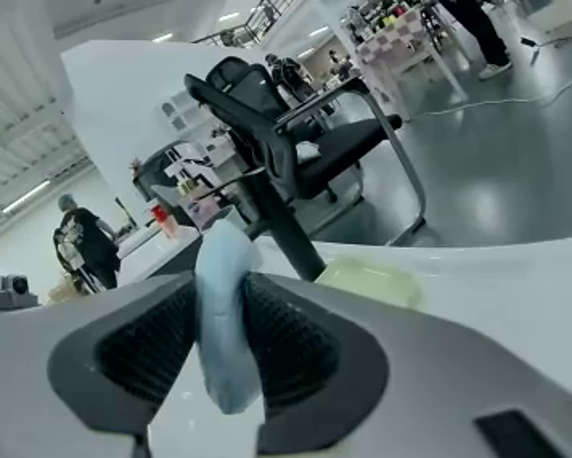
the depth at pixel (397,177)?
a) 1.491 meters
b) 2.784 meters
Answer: a)
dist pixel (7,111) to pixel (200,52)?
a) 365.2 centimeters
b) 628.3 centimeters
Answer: a)
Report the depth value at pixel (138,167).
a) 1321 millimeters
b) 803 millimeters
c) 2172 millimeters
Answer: c)
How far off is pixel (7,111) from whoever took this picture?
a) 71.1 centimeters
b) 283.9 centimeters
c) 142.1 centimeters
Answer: c)
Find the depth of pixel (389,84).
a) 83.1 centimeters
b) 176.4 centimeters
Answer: b)
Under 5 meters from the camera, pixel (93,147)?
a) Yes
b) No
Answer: a)
